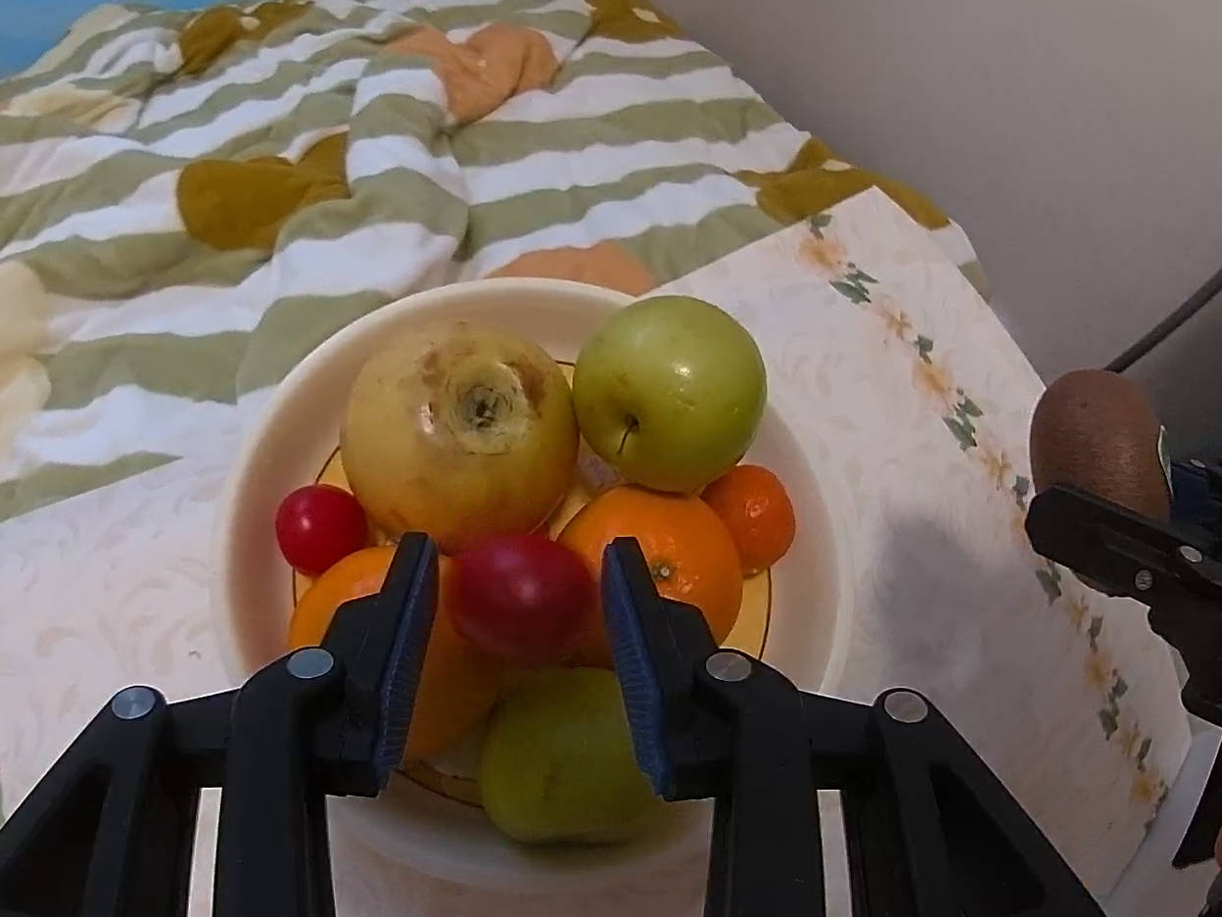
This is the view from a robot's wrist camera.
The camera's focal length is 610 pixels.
Q1. How wide do my fingers need to spread to hold the green apple? Give it in millimeters. Leave out the unit.
A1. 53

Q2. Measure the small mandarin seen at (756, 515) to the bowl seen at (809, 505), straight line. Give it in millimeters. Leave out the unit.
A2. 30

Q3. Roughly how far is the green fruit seen at (560, 762) from the red plum seen at (520, 598) in the actual scene? Give it in millimeters. Leave out the unit.
A3. 43

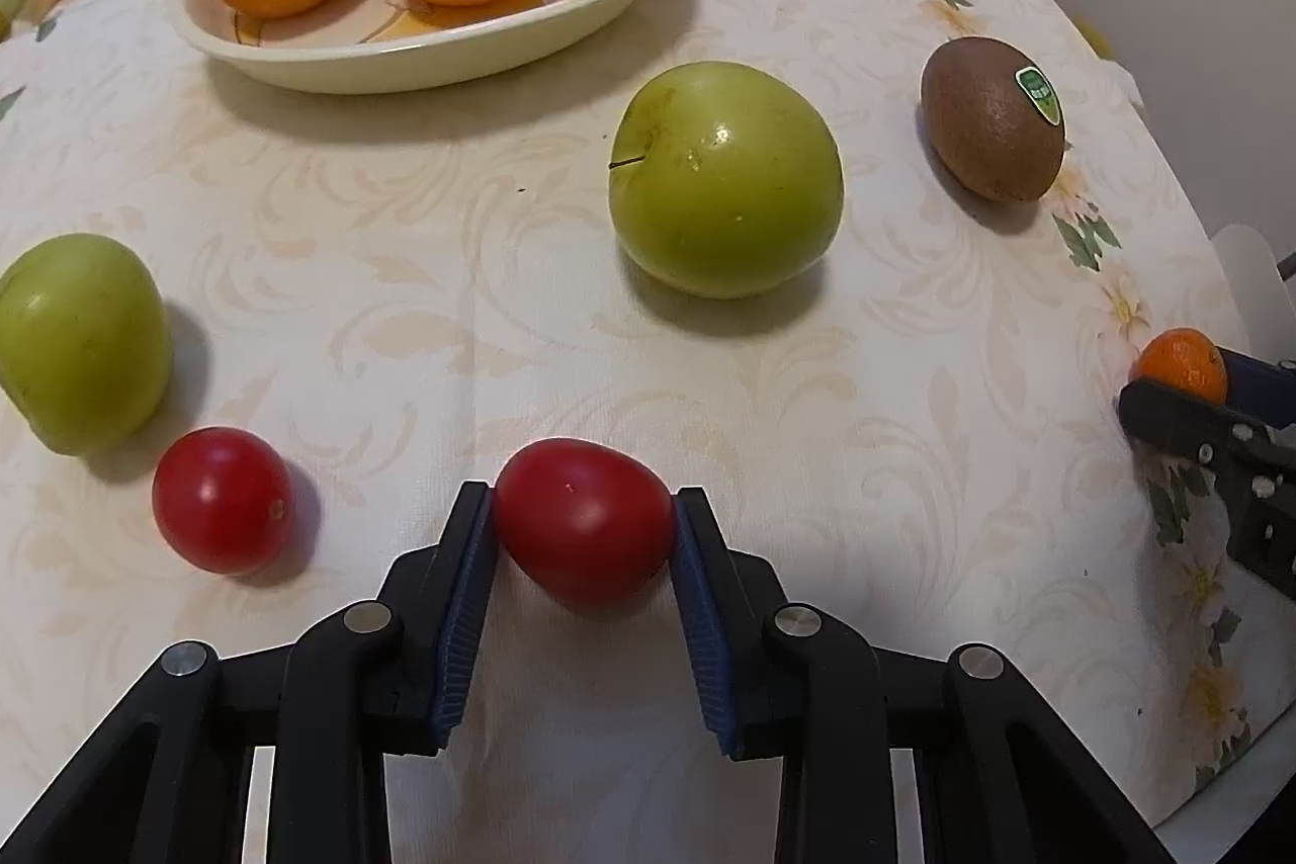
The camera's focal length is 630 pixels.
Q4. How wide do my fingers need to spread to hold the red cherry tomato? Give it in millimeters. Leave out the unit.
A4. 34

